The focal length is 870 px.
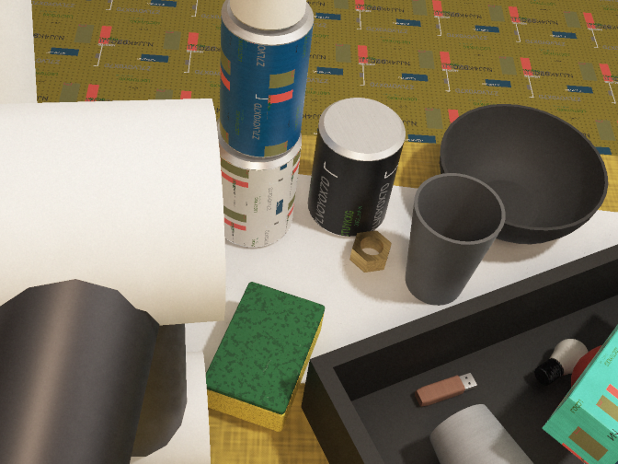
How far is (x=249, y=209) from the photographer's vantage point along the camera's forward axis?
72.8cm

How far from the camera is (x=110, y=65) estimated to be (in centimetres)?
204.6

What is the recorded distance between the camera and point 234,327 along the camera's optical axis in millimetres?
679

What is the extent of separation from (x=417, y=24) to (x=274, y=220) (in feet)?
5.330

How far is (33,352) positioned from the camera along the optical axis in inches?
9.38

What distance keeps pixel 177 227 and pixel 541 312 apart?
1.764 feet

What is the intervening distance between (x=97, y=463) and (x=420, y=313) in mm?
526

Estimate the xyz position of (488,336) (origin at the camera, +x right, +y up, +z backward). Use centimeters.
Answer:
(14.8, -8.6, -71.1)

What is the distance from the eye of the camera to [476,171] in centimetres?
84.6

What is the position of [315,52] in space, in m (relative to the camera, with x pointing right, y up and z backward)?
(0.017, 0.443, -2.143)

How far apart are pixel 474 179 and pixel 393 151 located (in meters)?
0.070

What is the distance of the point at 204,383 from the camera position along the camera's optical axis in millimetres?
481

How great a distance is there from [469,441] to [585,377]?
0.098m

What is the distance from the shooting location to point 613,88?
2166mm

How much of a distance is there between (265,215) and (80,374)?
500 mm

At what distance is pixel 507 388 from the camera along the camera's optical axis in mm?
704

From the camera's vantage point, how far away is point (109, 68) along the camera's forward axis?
2039 millimetres

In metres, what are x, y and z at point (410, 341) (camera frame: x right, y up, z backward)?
(0.076, -0.082, -0.646)
